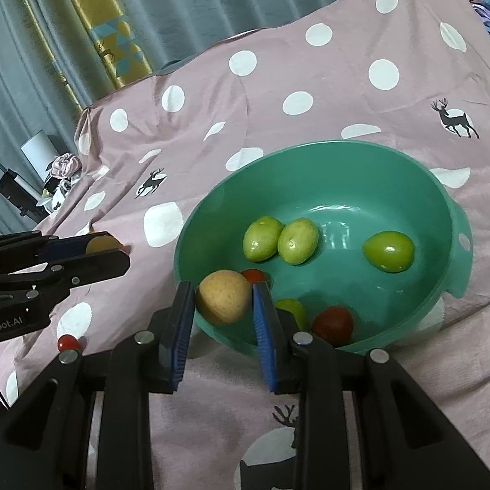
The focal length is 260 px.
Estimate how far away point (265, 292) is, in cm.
10.9
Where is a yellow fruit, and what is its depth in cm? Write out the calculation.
Location: (224, 302)
Opposite edges: (223, 269), (223, 324)
Size in the image = 324 - 269 = 55 px
True size ~ 2.5 cm
Depth = focal length * true size / size in the image = 260 * 2.5 / 55 = 11.8 cm
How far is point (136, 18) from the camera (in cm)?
75.6
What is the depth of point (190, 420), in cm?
13.4
